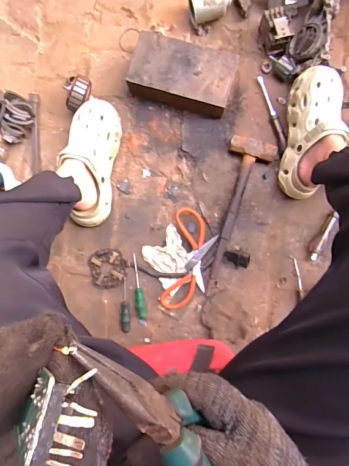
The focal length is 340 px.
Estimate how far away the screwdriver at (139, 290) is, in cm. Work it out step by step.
Opposite edges: (133, 253), (143, 322)
Physical size parallel to the image plane ≈ 15.4 cm
Apparent size = sqrt((143 - 133)^2 + (322 - 253)^2) = 70 px
Distance from the camera = focal length * physical size / apparent size = 340 * 15.4 / 70 = 74.8 cm
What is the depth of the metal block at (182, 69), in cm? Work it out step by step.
Opposite edges: (130, 60), (232, 87)
Physical size parallel to the image plane ≈ 22.9 cm
Apparent size = sqrt((232 - 130)^2 + (87 - 60)^2) = 106 px
Distance from the camera = focal length * physical size / apparent size = 340 * 22.9 / 106 = 73.5 cm
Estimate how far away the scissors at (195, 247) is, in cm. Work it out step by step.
Opposite edges: (192, 208), (172, 310)
Physical size parallel to the image plane ≈ 23.2 cm
Apparent size = sqrt((192 - 172)^2 + (310 - 208)^2) = 104 px
Distance from the camera = focal length * physical size / apparent size = 340 * 23.2 / 104 = 75.8 cm
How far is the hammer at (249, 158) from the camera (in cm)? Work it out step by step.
Opposite edges: (236, 135), (214, 279)
Physical size parallel to the image plane ≈ 31.9 cm
Apparent size = sqrt((236 - 214)^2 + (279 - 135)^2) = 146 px
Distance from the camera = focal length * physical size / apparent size = 340 * 31.9 / 146 = 74.3 cm
